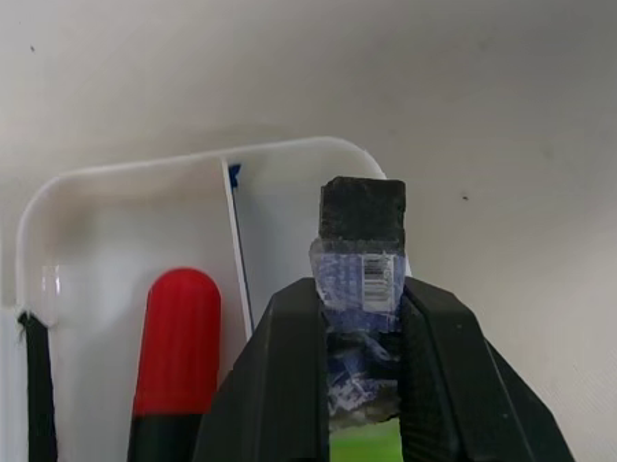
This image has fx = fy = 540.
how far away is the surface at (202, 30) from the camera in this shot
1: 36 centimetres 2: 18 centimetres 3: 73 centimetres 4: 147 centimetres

2: 18 centimetres

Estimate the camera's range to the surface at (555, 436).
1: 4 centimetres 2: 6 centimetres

2: 6 centimetres

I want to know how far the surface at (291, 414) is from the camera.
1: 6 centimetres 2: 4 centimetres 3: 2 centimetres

1: 6 centimetres

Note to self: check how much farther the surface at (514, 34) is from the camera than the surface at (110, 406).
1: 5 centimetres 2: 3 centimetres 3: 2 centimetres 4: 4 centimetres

1: 5 centimetres

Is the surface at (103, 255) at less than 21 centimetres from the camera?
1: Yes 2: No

1: Yes

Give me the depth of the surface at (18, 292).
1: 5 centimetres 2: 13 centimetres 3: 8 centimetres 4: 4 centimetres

2: 13 centimetres

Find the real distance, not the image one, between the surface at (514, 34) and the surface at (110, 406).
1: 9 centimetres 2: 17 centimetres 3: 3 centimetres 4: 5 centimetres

2: 17 centimetres

